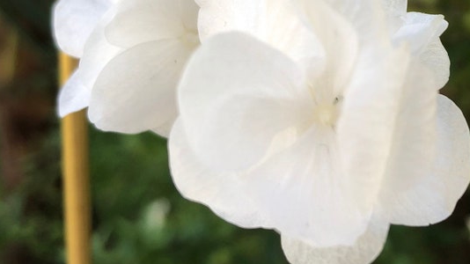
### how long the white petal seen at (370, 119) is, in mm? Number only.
26

